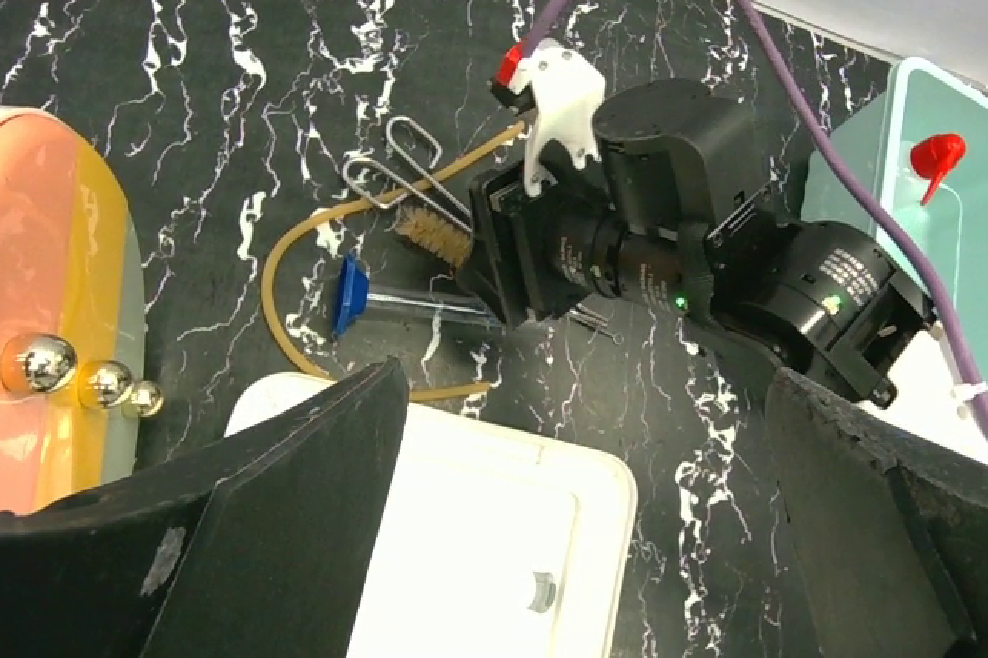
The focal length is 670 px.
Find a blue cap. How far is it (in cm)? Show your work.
Pixel: (352, 282)
Edge pixels: (346, 329), (356, 258)
Size in pixels = sqrt((356 - 346)^2 + (329 - 258)^2) = 72 px
Actual size: about 5.0 cm
Distance = focal length * actual size / size in pixels = 670 * 5.0 / 72 = 46.5 cm
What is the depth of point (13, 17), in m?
0.444
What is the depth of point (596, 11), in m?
0.634
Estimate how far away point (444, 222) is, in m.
0.508
